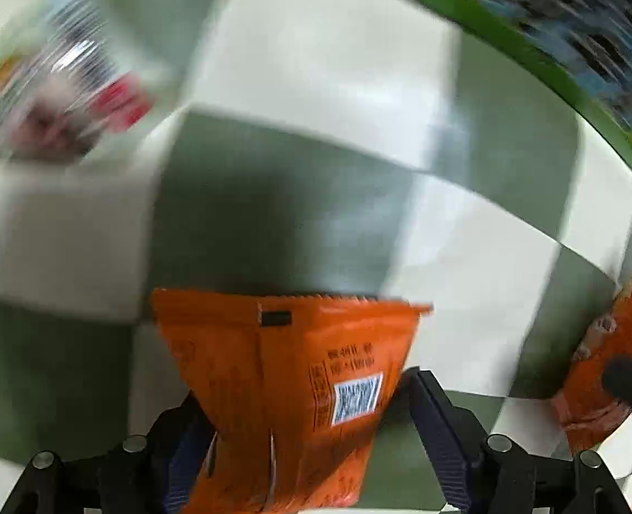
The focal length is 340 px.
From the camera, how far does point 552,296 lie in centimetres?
11.5

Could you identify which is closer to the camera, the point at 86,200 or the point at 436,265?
the point at 86,200

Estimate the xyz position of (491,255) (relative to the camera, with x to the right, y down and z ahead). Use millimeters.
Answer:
(60, -1, 105)

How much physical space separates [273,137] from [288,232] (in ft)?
0.085

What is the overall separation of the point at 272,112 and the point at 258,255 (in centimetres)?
3.9

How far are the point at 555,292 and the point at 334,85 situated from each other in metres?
0.116

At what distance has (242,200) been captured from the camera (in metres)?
0.086

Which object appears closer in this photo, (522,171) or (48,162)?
(48,162)

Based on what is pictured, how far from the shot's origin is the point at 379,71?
0.088 m

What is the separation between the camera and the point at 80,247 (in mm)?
78

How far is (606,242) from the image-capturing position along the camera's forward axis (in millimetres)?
120

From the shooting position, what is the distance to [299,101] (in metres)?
0.085

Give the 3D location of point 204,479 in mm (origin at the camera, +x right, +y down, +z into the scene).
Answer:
(-35, 68, 84)

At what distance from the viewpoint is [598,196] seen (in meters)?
0.115

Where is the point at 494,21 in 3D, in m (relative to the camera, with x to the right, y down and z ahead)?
(0.066, -0.090, 0.091)

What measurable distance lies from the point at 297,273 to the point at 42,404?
99mm

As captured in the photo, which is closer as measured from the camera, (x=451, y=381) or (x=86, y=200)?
(x=86, y=200)

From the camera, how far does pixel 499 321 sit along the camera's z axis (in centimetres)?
11.0

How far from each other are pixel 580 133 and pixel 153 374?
188mm

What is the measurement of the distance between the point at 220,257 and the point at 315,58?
0.200ft

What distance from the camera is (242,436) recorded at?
83 mm
